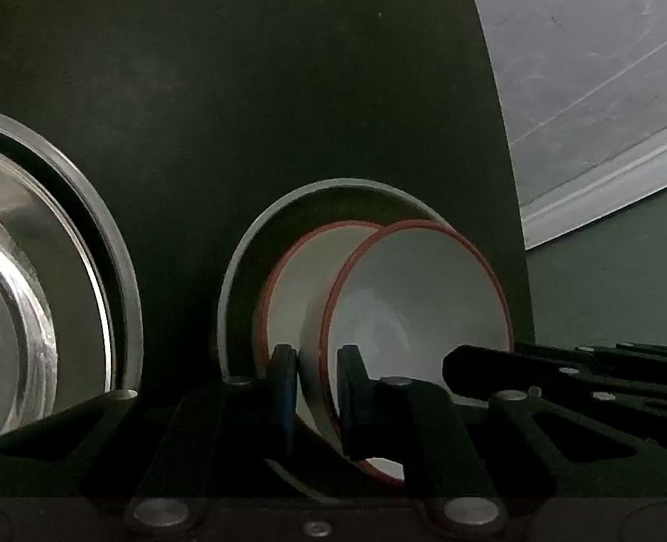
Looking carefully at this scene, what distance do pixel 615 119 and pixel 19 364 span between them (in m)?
0.723

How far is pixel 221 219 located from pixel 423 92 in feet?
0.544

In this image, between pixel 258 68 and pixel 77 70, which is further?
pixel 258 68

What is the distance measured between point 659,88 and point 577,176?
0.236 meters

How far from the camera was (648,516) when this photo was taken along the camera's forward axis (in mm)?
53

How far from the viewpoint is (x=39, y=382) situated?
0.539 feet

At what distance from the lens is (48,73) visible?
0.202m

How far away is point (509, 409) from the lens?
0.093 metres

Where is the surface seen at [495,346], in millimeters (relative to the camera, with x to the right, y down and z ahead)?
(61, 29, 195)

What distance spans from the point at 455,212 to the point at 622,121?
0.500 meters

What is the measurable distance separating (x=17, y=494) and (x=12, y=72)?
0.205 metres

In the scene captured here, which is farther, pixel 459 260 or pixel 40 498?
pixel 459 260

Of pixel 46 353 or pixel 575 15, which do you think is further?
pixel 575 15

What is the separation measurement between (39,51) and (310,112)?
0.461 ft

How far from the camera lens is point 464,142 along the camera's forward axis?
324 mm

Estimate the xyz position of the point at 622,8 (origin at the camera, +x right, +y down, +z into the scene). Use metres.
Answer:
(0.304, -0.266, 0.446)

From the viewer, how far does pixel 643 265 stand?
2.390ft

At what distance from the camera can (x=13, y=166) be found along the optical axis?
6.35 inches

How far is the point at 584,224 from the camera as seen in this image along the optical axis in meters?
0.813

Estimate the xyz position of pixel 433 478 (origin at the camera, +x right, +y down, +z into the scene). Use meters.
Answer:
(0.014, 0.030, 0.071)

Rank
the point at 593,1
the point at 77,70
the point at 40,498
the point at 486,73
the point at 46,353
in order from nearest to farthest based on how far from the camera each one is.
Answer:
the point at 40,498 → the point at 46,353 → the point at 77,70 → the point at 486,73 → the point at 593,1

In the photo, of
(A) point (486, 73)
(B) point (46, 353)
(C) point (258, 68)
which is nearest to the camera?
(B) point (46, 353)

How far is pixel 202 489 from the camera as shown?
0.220ft
